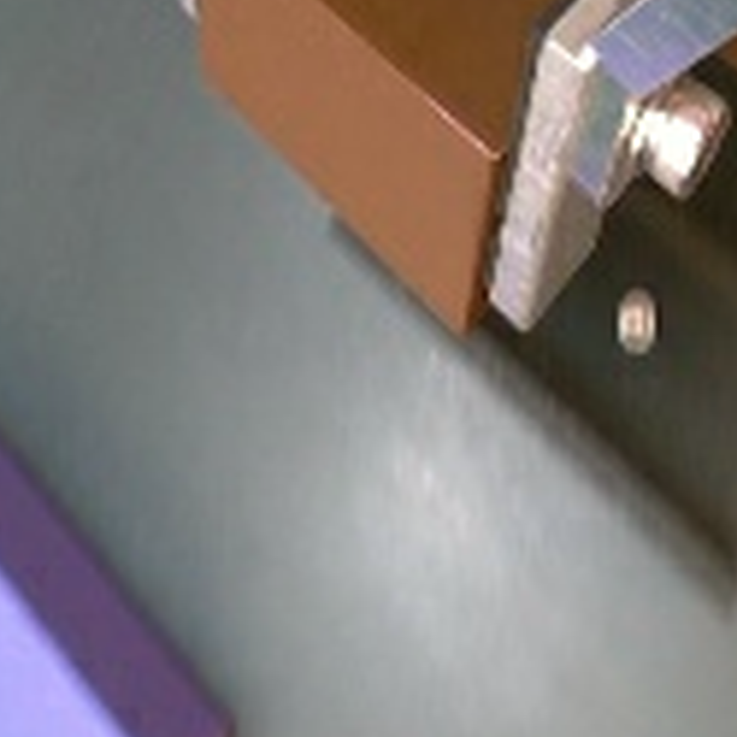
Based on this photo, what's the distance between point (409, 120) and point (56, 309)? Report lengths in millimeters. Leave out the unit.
234

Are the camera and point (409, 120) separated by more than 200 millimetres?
No.

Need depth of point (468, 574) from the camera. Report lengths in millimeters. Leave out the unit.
280

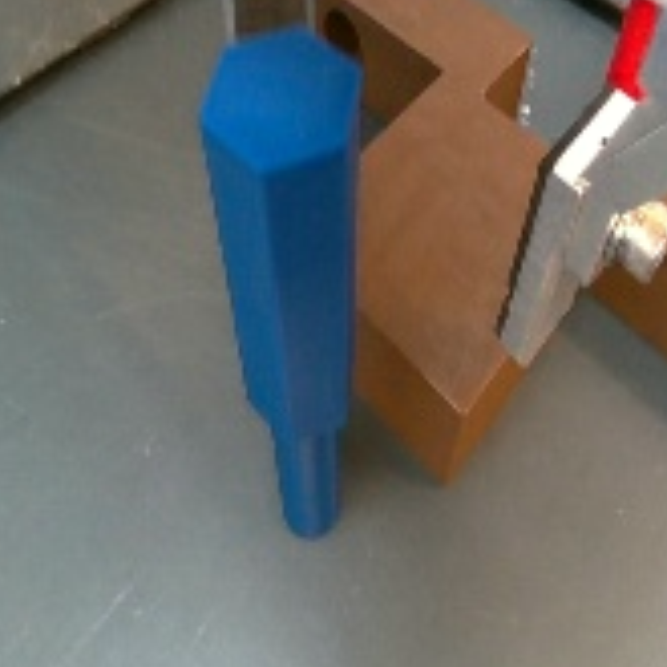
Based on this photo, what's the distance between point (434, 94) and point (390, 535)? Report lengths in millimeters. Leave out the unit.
98

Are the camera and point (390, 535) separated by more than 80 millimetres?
Yes.

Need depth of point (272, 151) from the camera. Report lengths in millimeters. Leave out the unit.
80

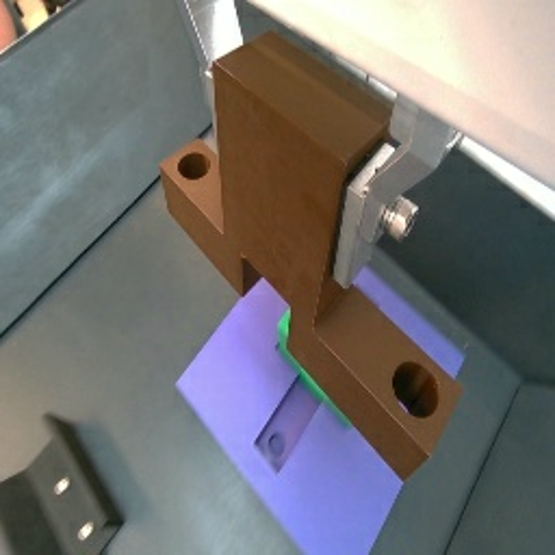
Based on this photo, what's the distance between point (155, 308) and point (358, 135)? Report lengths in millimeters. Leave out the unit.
414

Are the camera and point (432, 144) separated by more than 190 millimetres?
No.

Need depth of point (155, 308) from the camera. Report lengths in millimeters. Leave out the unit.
468

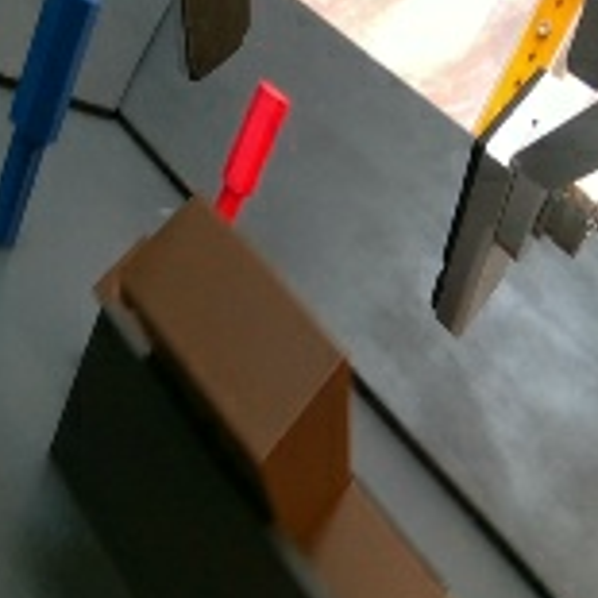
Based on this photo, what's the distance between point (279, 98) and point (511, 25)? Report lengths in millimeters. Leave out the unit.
282

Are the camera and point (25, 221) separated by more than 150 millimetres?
Yes.

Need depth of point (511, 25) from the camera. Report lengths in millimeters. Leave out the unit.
553

